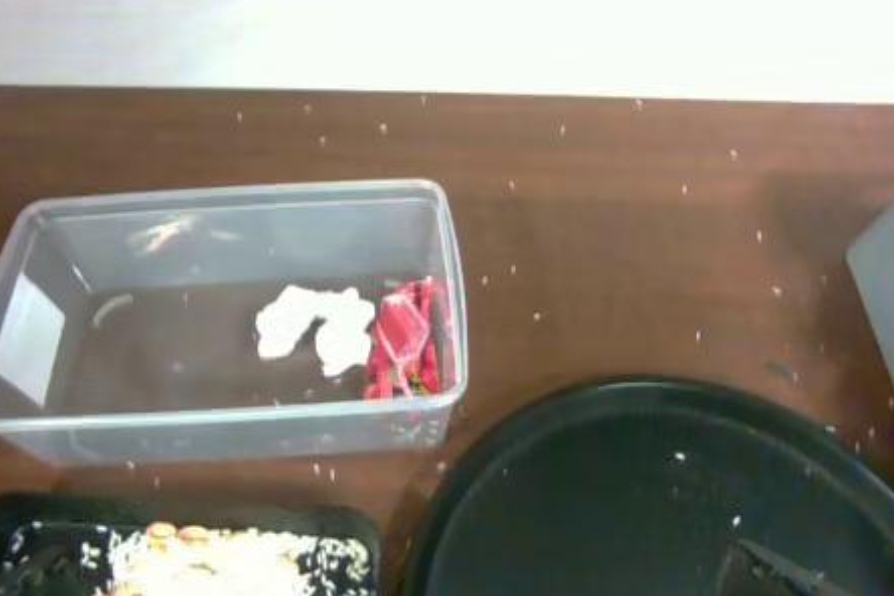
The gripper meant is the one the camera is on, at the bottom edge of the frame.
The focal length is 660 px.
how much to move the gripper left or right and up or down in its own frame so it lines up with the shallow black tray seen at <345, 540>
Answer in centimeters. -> left: 4.1, down: 24.0
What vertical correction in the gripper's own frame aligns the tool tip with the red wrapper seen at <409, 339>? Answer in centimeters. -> down: 14.7
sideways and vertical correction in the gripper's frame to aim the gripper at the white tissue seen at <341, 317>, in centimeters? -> left: 5.2, down: 13.3
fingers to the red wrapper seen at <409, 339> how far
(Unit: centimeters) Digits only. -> 42.3
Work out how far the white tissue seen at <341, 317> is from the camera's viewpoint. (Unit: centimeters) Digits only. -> 52.0
